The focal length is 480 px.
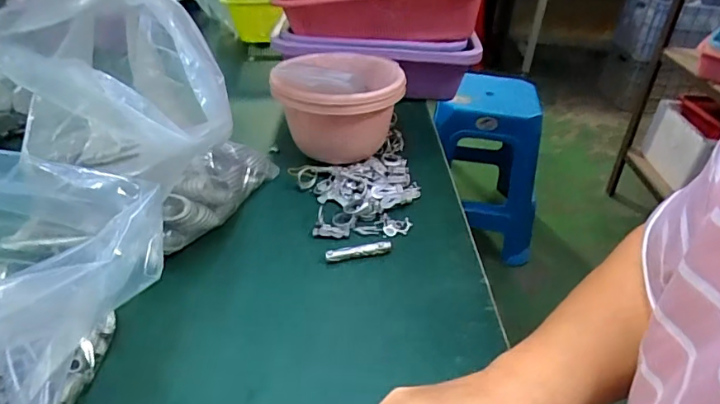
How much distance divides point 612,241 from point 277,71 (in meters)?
1.338

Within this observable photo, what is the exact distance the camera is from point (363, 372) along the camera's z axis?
14.16 inches

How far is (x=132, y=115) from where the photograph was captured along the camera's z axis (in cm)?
33.5

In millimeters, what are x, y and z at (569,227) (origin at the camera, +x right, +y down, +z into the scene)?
(689, 82, 1531)

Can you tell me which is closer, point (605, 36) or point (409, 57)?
point (409, 57)

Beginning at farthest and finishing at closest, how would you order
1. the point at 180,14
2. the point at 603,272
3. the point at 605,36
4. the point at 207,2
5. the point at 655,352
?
1. the point at 605,36
2. the point at 207,2
3. the point at 180,14
4. the point at 603,272
5. the point at 655,352

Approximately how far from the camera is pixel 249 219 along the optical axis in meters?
0.496

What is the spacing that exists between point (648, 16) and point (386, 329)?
1.943 metres

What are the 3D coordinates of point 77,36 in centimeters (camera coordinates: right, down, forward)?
(-24.8, -14.8, 44.2)

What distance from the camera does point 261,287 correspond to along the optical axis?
42.4 centimetres

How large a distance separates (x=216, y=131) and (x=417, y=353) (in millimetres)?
218

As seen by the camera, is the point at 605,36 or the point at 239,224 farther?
the point at 605,36

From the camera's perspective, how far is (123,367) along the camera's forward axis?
36.0 cm

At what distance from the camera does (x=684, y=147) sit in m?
1.293

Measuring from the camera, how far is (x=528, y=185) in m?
1.343

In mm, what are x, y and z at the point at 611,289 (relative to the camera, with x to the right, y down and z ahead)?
(166, 58, 307)

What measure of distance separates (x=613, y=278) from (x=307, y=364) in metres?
0.224

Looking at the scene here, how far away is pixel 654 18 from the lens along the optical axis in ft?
5.725

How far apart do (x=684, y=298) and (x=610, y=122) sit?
2.032m

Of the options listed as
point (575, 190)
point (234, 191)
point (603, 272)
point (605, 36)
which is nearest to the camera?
point (603, 272)

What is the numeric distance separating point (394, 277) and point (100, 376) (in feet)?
0.743

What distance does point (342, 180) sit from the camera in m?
0.535

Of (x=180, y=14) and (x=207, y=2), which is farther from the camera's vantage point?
(x=207, y=2)
